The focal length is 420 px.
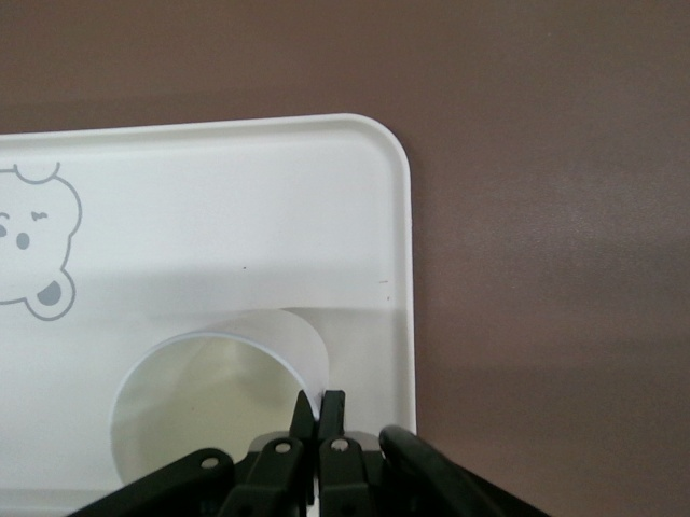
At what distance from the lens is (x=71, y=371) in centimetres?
23.6

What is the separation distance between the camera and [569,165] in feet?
0.699

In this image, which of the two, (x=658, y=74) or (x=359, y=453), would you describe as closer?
(x=359, y=453)

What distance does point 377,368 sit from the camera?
21.9cm

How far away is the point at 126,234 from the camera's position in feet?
0.762

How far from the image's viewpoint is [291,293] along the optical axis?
0.223 m

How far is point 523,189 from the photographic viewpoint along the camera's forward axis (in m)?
0.215

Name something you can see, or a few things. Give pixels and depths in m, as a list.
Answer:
- cup (206, 415): 0.189 m
- tray (215, 214): 0.227 m

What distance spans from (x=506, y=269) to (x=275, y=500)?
167 mm

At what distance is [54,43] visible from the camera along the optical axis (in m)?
0.240

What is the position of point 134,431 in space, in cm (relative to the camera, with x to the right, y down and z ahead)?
(-7.9, 6.3, 15.3)

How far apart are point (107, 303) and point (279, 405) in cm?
11.3

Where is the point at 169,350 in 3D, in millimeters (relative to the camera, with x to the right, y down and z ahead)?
(-73, 37, 170)

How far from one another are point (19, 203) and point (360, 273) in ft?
0.658

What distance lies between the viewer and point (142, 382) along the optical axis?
0.515 ft

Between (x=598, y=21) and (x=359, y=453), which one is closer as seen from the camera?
(x=359, y=453)

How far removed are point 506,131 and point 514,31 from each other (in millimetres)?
53
